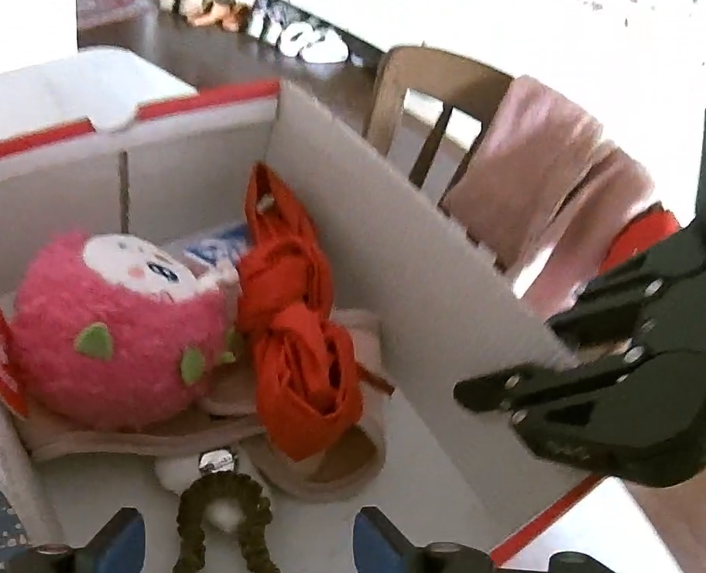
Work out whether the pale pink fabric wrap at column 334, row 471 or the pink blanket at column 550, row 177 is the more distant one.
pink blanket
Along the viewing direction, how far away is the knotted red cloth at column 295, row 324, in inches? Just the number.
9.2
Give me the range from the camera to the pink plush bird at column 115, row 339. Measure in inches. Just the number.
7.9
